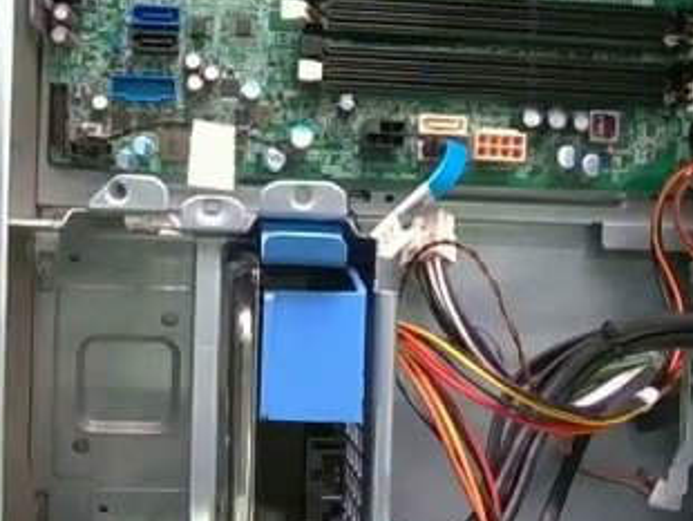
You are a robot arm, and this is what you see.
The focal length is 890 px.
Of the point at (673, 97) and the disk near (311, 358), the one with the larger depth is the point at (673, 97).
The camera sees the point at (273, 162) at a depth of 312 mm.
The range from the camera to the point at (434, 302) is 314 mm.
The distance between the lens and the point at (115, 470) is 322 mm.
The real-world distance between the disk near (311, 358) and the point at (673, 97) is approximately 212 mm.
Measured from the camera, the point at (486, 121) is 323 mm away.
